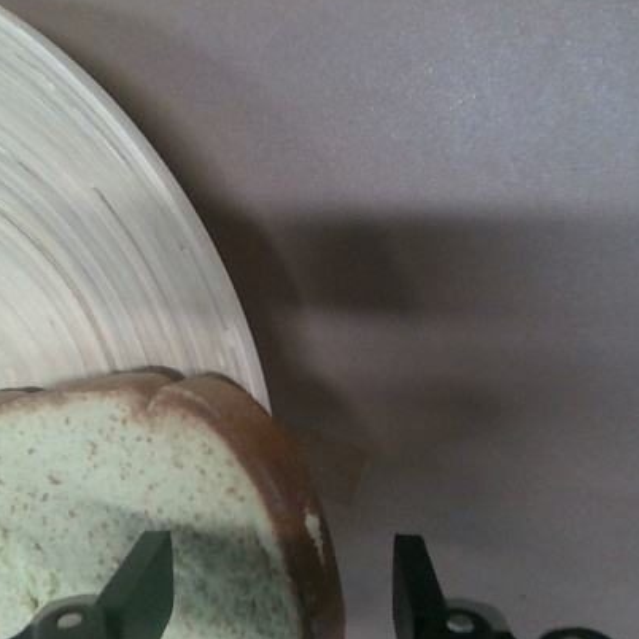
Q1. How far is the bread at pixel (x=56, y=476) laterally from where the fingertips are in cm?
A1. left 6.7

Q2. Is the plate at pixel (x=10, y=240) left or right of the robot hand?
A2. left

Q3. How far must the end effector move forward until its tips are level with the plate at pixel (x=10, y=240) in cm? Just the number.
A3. 4.2

